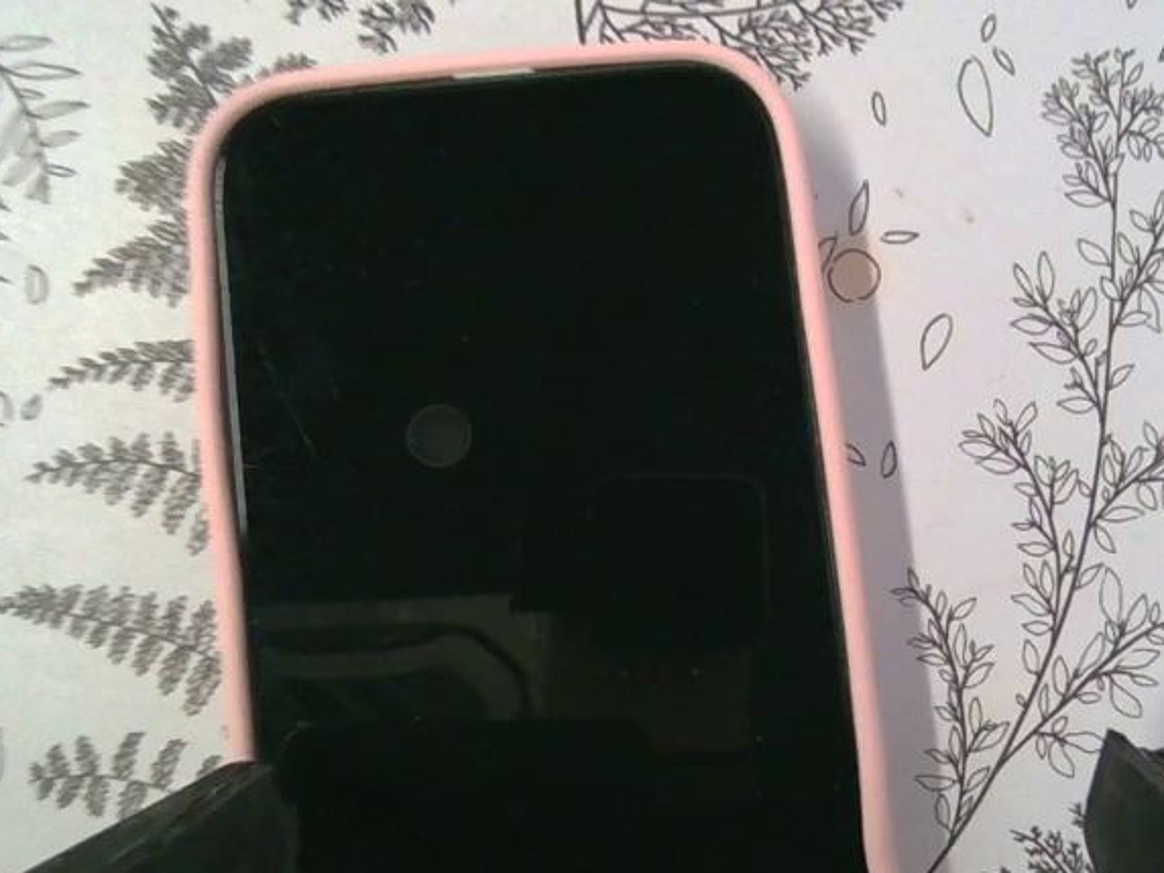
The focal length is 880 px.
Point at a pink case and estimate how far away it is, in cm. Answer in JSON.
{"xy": [426, 70], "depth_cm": 10.6}
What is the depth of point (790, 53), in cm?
12.1
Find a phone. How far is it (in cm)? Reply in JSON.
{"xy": [546, 621], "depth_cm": 10.4}
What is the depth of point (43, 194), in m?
0.115
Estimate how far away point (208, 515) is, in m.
0.102
